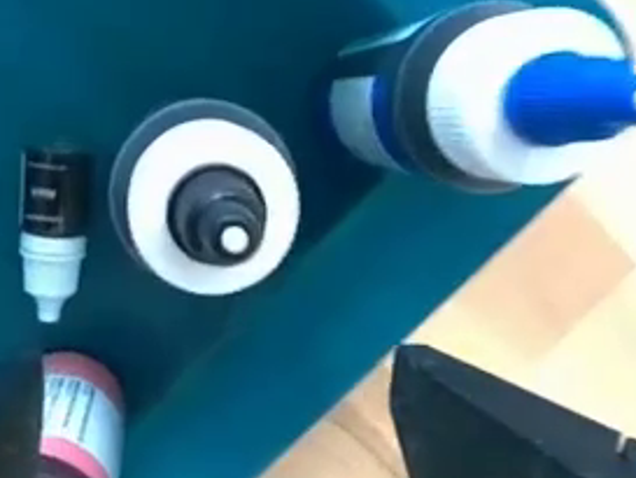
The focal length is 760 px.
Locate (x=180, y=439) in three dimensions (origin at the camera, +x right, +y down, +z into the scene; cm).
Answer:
(-3.6, 5.2, 19.5)

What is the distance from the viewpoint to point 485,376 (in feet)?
0.32

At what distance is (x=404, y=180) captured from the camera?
0.22m

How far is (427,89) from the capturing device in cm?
13.7

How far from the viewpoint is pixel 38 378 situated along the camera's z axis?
0.319 ft

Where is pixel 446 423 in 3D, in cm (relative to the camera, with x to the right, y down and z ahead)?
(1.5, 2.2, 9.4)

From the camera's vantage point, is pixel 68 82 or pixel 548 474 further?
pixel 68 82

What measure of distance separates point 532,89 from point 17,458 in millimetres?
91

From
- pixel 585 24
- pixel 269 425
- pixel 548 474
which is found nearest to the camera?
pixel 548 474

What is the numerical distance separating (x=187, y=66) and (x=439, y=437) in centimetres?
14.3

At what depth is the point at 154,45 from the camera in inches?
8.15

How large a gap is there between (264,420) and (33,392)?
0.09 m

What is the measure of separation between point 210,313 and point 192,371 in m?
0.02

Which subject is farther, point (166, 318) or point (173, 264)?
point (166, 318)

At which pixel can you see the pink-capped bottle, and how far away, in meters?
[75,423], 0.168 meters

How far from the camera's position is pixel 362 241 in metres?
0.21

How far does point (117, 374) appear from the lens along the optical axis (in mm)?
218

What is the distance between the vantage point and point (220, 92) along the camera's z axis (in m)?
0.21
